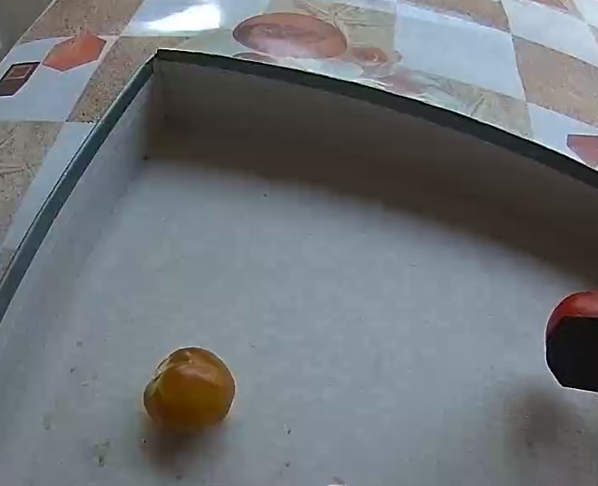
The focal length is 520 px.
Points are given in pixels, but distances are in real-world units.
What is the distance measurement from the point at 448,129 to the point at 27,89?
183mm

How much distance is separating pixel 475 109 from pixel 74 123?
17.2 centimetres

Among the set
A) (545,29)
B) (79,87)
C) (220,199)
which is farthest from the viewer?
(545,29)

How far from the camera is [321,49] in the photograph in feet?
0.764

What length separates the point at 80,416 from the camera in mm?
132

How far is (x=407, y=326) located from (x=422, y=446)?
0.037 m

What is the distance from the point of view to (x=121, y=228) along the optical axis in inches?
6.62

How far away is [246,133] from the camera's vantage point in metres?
0.189

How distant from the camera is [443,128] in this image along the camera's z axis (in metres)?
0.168

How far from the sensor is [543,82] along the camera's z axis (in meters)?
0.243

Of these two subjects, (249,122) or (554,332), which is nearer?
(554,332)

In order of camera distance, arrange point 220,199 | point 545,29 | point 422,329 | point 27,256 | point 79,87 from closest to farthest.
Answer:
1. point 27,256
2. point 422,329
3. point 220,199
4. point 79,87
5. point 545,29

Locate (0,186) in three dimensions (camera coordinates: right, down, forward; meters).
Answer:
(-0.116, -0.028, 0.180)

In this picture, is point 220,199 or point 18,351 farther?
point 220,199

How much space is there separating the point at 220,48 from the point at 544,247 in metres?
0.163

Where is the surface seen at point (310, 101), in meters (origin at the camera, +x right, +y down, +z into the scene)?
(0.004, -0.049, 0.174)

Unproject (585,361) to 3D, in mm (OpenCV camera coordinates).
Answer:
(81, 29, 127)

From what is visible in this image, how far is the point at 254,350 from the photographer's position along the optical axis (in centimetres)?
14.7

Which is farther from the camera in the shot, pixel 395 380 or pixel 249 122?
pixel 249 122

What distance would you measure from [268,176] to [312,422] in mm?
88

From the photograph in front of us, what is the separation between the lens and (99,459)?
0.411 ft

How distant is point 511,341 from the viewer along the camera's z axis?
15.6 centimetres

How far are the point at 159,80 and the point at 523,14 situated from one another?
233 millimetres
